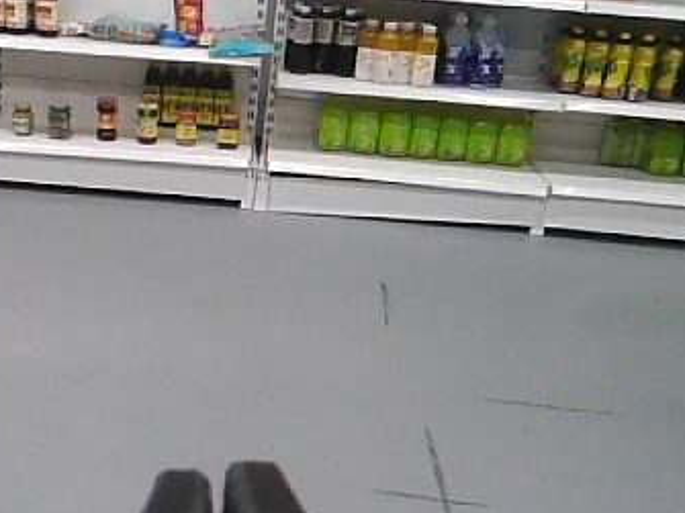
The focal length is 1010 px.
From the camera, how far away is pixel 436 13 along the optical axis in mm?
3359

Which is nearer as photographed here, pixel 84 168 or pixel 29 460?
pixel 29 460

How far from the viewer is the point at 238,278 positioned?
2668mm

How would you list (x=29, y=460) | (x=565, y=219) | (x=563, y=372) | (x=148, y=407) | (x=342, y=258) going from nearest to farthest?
(x=29, y=460) < (x=148, y=407) < (x=563, y=372) < (x=342, y=258) < (x=565, y=219)

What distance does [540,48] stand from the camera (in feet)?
11.464

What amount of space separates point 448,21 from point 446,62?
0.163 metres

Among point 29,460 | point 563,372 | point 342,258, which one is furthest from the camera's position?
point 342,258

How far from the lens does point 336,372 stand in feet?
7.326

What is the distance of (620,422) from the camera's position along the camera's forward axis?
86.36 inches

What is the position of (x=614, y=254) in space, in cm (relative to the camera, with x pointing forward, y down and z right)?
(323.5, -0.4, 81.9)

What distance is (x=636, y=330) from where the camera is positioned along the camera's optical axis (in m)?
2.676

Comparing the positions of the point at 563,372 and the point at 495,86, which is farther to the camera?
the point at 495,86

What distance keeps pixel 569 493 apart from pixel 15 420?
3.405 feet

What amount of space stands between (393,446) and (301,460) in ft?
0.629

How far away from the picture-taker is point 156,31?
318.7 centimetres

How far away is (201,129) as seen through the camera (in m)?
3.351

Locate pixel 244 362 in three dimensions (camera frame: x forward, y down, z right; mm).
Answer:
(2209, 234, -215)

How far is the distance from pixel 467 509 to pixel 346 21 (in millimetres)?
1851

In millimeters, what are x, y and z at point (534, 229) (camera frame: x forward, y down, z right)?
(3331, -83, 602)

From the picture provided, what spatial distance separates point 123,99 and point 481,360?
5.524 ft

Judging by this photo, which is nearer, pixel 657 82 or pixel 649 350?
pixel 649 350

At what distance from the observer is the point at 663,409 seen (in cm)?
227.2

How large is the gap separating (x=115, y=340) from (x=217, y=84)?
1400 mm
